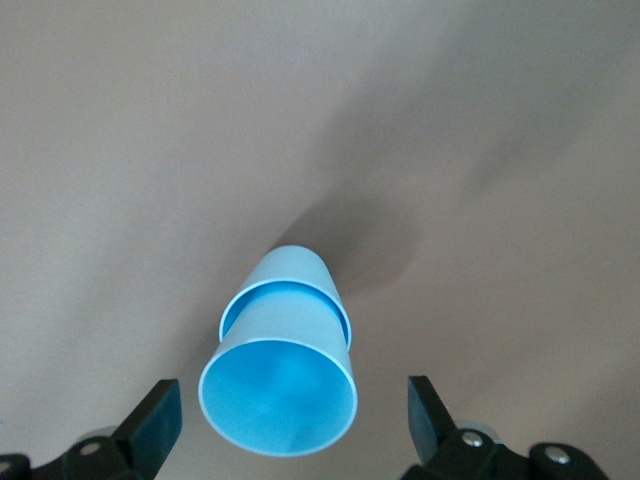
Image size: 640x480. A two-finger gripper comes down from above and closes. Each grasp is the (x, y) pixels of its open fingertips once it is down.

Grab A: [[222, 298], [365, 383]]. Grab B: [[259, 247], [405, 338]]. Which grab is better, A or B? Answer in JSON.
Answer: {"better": "A", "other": "slips"}

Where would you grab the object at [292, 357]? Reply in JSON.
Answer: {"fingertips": [[189, 349], [373, 362]]}

